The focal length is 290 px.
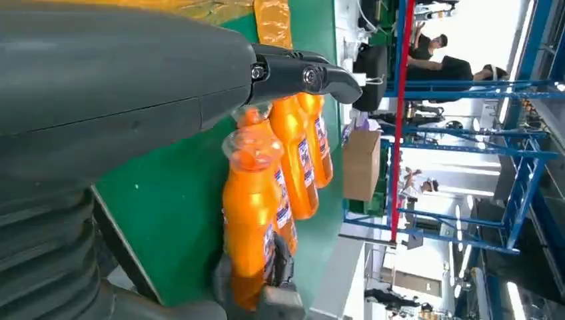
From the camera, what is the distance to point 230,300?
44.1cm

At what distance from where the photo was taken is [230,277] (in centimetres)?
43.5

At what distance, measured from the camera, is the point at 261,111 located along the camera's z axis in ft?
1.396

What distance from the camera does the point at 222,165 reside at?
17.69 inches

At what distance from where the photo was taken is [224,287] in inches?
17.19
